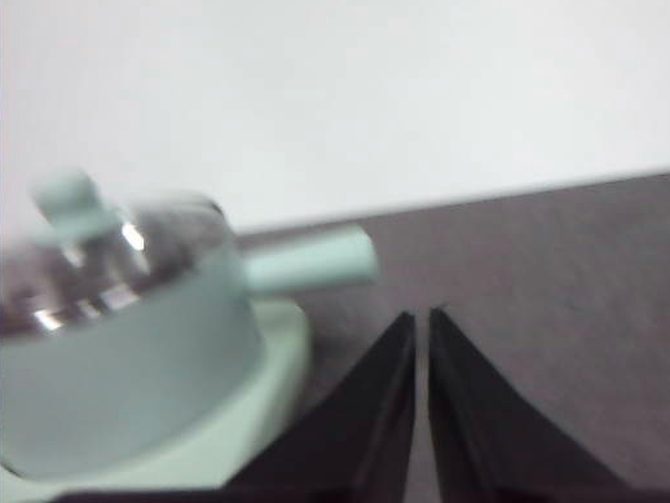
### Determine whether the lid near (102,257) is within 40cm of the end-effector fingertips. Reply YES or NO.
YES

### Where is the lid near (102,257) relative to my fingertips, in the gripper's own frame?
left by 16.9cm, down by 7.4cm, forward by 17.4cm

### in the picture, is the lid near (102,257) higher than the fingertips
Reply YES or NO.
YES

